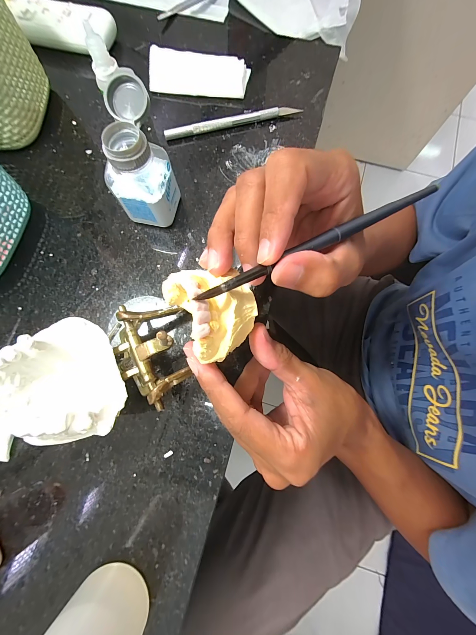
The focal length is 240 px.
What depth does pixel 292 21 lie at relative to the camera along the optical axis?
11.58 inches

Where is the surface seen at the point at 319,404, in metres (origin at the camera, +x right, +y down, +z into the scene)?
(0.054, 0.057, 0.157)

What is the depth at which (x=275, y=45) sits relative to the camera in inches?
10.61

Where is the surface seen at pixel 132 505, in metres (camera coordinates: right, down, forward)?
(-0.074, 0.132, 0.169)

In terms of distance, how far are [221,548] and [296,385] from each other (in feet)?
0.87

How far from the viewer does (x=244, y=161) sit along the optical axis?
0.771 ft

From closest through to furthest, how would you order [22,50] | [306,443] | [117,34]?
[306,443] < [22,50] < [117,34]

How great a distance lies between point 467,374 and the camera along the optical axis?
8.70 inches

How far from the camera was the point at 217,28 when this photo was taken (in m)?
0.28

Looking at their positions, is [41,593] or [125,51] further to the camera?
[125,51]

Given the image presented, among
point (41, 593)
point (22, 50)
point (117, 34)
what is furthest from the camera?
point (117, 34)

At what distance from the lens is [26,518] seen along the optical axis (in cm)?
16.8

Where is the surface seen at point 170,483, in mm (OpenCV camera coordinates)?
(-48, 119, 172)

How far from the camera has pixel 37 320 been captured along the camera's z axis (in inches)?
7.86

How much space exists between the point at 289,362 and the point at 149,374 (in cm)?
9.3

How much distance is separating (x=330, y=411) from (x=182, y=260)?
0.17m

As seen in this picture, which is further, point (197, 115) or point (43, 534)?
point (197, 115)

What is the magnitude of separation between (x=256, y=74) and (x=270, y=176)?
252 millimetres

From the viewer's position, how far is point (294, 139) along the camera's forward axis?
0.786 feet

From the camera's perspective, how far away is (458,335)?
22.0 centimetres

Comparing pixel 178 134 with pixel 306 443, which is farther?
pixel 178 134

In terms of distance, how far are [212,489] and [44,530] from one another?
118mm

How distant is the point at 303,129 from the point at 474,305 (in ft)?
0.76
